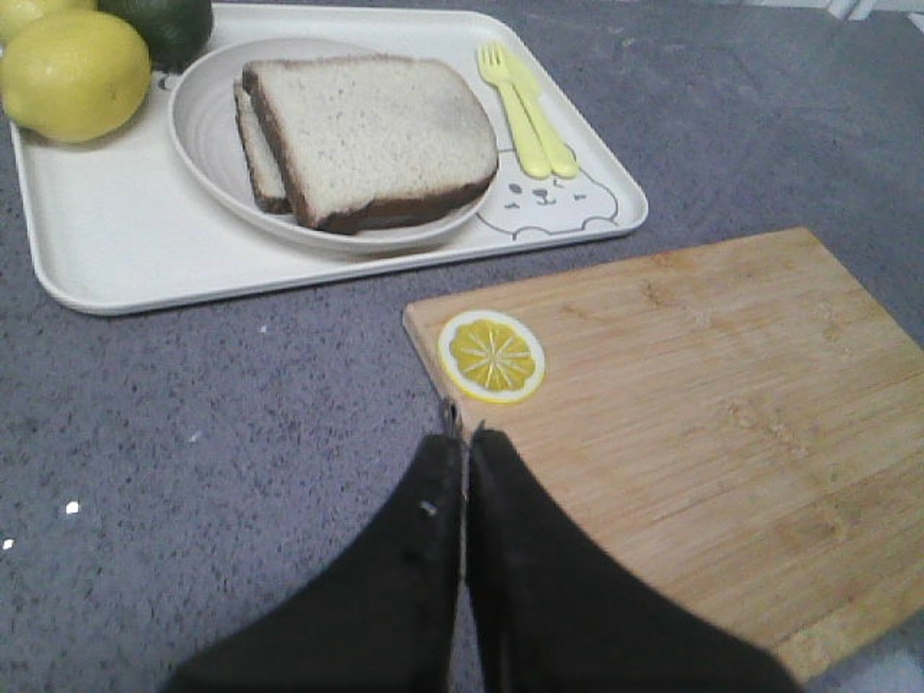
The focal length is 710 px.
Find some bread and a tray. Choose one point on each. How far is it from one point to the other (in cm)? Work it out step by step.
Bread: at (380, 140), depth ≈ 40.7 cm
Tray: at (130, 237), depth ≈ 37.3 cm
Offset across the image ≈ 14.0 cm
Depth offset = 40.7 - 37.3 = 3.4 cm
Straight-line distance = sqrt(offset across the image^2 + depth offset^2) = sqrt(14.0^2 + 3.4^2) = 14.4 cm
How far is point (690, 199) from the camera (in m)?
0.541
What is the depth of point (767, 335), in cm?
43.7
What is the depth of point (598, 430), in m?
0.355
